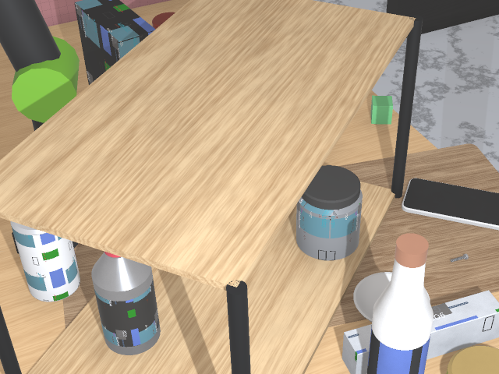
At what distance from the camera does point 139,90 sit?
876 millimetres

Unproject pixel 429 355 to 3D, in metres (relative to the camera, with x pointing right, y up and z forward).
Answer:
(0.210, -0.196, 0.925)

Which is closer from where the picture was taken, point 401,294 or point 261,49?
point 401,294

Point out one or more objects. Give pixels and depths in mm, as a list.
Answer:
- jar (330, 214): 997 mm
- bottle (402, 313): 773 mm

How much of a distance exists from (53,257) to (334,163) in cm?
47.3

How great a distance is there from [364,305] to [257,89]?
0.310 meters

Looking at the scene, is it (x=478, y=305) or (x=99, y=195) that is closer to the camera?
(x=99, y=195)

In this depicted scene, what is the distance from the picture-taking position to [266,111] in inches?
32.93

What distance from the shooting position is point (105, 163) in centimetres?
77.1

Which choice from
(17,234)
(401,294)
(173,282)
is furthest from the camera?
(173,282)

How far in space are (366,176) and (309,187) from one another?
0.727 ft

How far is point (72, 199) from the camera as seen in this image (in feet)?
2.387

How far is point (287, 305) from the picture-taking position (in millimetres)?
992

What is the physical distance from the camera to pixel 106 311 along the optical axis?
2.942ft

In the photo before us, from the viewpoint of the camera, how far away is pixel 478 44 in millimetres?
3304

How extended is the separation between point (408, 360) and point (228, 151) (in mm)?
279

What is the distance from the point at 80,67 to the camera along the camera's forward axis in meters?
1.496

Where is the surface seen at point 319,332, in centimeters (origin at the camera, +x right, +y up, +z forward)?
(8.4, -17.5, 95.6)
